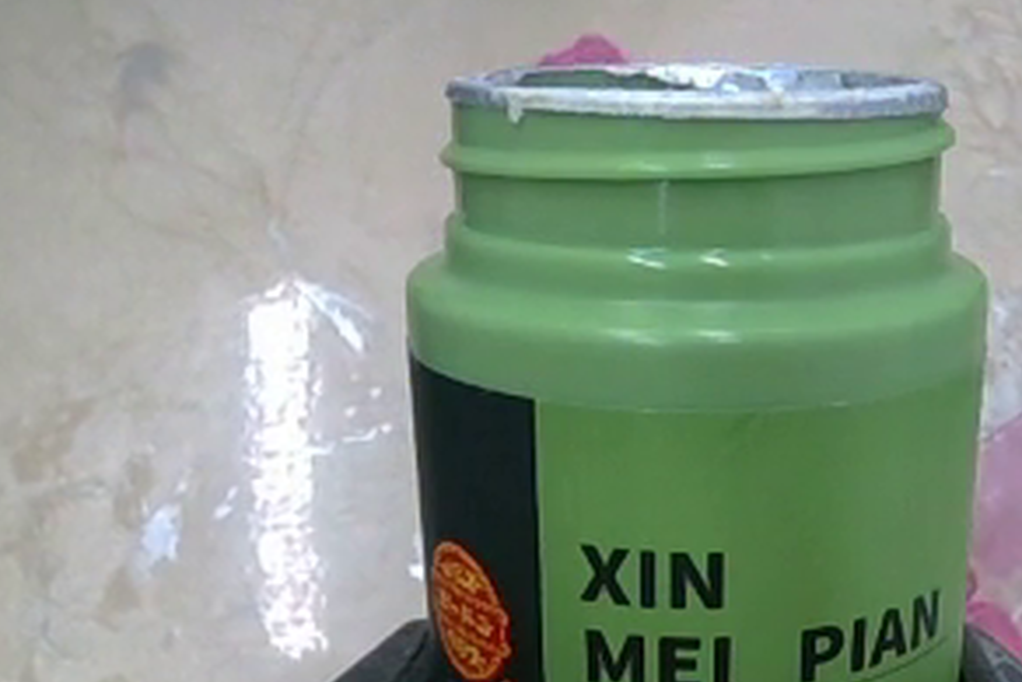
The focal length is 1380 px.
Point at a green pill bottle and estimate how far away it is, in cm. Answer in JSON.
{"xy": [698, 313], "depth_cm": 9.7}
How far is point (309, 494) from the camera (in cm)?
33.1
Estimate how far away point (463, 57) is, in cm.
37.0
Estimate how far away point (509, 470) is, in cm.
10.3
